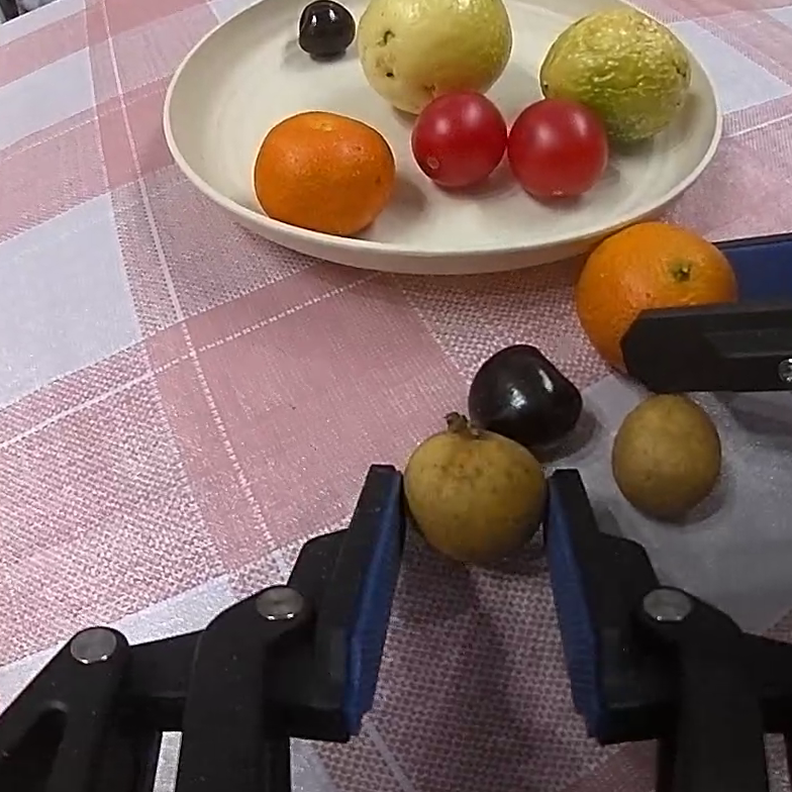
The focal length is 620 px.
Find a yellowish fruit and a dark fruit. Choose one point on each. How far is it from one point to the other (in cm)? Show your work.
Yellowish fruit: at (667, 446), depth ≈ 12.5 cm
Dark fruit: at (520, 395), depth ≈ 13.3 cm
Gap across the image ≈ 3.2 cm
Depth gap = 13.3 − 12.5 = 0.8 cm
Straight-line distance = √(gap across the image² + depth gap²) = √(3.2² + 0.8²) = 3.3 cm
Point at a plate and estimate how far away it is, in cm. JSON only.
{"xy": [251, 76], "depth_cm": 22.5}
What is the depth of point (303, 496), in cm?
13.6
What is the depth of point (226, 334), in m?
0.16
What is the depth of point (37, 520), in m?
0.12
